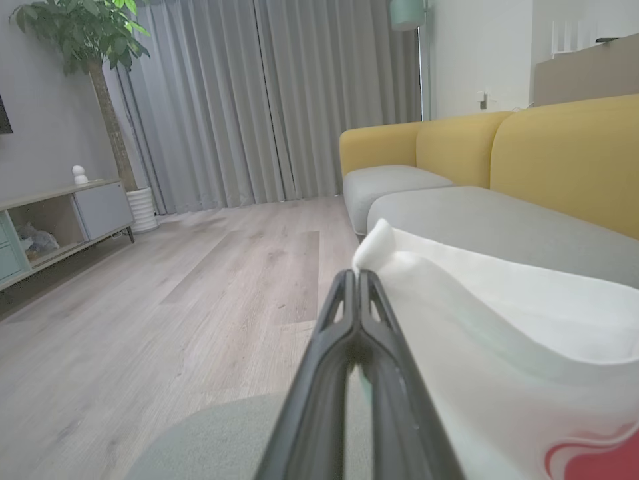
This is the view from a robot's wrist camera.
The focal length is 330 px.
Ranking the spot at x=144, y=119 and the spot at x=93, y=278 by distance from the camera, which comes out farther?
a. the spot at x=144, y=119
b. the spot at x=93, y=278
a
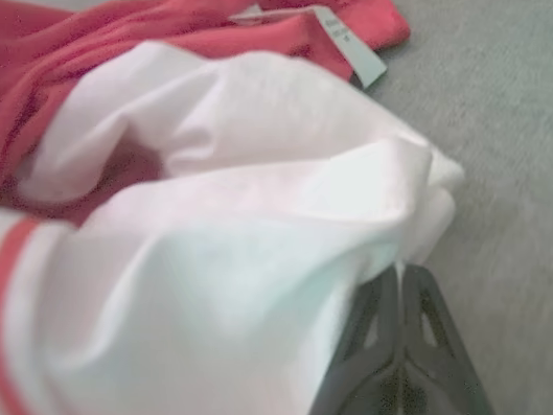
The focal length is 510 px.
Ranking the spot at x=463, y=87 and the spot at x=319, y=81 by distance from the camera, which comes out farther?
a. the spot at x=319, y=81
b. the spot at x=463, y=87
b
